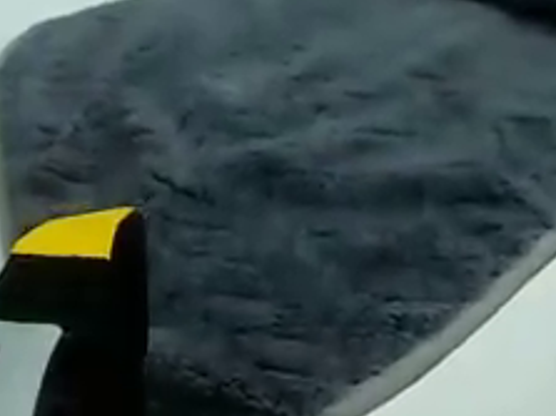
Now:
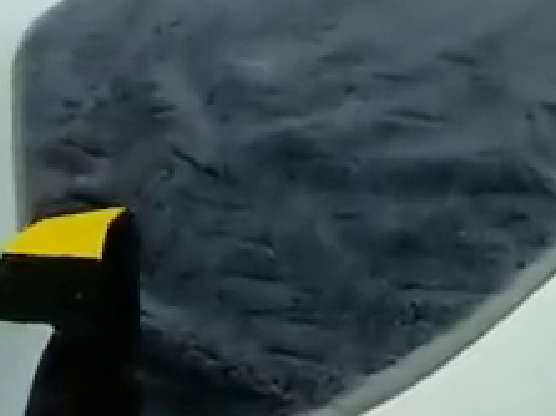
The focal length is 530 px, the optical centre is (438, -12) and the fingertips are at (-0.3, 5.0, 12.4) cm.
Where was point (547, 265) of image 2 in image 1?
[521, 272]
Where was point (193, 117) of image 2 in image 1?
[168, 140]
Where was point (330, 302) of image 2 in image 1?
[312, 317]
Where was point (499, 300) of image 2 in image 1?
[477, 308]
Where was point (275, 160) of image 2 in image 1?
[252, 178]
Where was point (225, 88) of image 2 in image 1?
[198, 111]
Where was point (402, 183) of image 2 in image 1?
[377, 197]
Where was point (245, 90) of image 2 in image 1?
[218, 112]
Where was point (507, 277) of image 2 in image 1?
[483, 286]
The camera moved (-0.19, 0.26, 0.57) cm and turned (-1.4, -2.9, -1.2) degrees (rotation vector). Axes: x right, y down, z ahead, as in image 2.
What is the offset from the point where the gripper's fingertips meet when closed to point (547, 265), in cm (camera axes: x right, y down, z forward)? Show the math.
In image 1: (521, 272)
Lens distortion: too large to triangulate
Depth by eye ≈ 15.9 cm
Right of the camera ≈ 3.7 cm
Down from the camera ≈ 9.4 cm
From the fingertips = (right, down, depth) - fingertips = (3.7, 9.4, 15.9) - (-0.3, 5.0, 12.4) = (4.0, 4.4, 3.5) cm
Is that point where the fingertips would close? no
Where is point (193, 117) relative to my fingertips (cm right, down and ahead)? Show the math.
In image 1: (168, 140)
Lens distortion: too large to triangulate
Depth by eye ≈ 21.3 cm
Right of the camera ≈ -10.9 cm
Down from the camera ≈ 5.7 cm
From the fingertips = (right, down, depth) - fingertips = (-10.9, 5.7, 21.3) - (-0.3, 5.0, 12.4) = (-10.6, 0.7, 8.9) cm
Is that point where the fingertips would close? no
